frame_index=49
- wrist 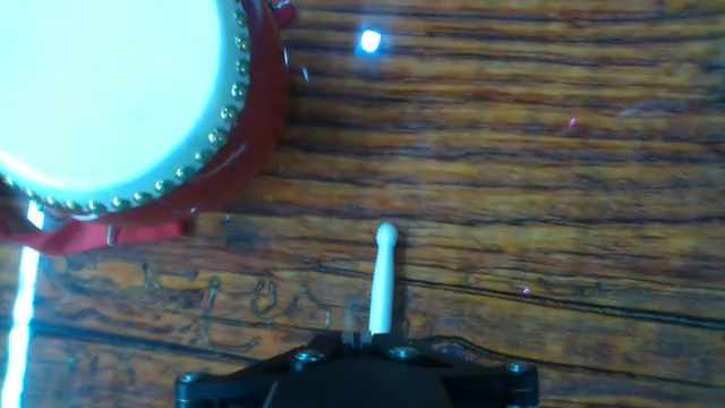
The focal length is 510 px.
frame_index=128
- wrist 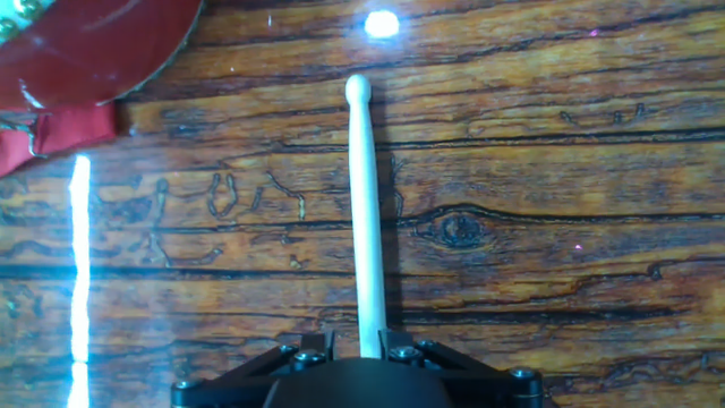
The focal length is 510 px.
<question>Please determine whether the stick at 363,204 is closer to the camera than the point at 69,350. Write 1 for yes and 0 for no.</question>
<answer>1</answer>
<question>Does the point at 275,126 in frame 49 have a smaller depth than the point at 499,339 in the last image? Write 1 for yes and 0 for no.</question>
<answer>0</answer>
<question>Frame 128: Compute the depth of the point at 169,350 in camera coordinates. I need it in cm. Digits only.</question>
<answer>30.0</answer>
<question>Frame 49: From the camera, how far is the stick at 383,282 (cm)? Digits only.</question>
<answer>36.3</answer>
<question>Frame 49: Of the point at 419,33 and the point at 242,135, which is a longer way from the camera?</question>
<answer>point at 419,33</answer>
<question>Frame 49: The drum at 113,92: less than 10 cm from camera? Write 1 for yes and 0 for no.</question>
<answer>0</answer>
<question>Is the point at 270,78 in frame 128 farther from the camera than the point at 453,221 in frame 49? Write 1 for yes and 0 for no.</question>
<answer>0</answer>
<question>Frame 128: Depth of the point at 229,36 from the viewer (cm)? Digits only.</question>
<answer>30.5</answer>
